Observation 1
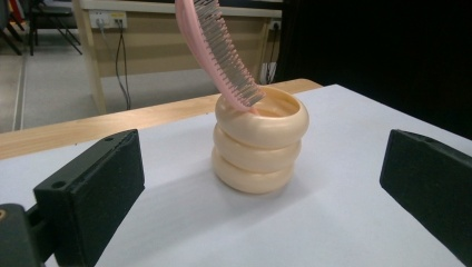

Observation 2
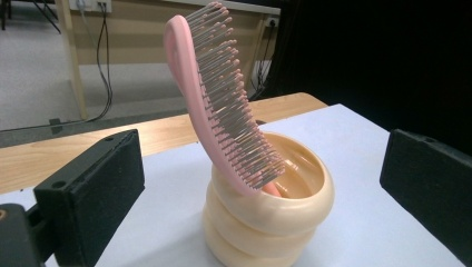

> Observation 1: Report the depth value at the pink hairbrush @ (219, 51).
191mm.
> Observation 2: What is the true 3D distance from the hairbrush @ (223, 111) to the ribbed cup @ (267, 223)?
93mm.
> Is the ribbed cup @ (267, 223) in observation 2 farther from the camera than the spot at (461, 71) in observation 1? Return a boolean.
False
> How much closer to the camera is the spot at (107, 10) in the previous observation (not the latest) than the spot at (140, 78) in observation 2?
741mm.
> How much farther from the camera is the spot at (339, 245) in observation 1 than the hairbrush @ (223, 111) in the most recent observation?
117mm.
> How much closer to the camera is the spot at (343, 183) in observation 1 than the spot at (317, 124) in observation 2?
161mm.
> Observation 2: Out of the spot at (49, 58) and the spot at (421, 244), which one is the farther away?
The spot at (49, 58).
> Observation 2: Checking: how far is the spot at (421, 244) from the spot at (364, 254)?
86mm.
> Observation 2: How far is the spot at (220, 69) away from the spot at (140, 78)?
2047mm.
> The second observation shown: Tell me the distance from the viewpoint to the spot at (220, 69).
116mm.
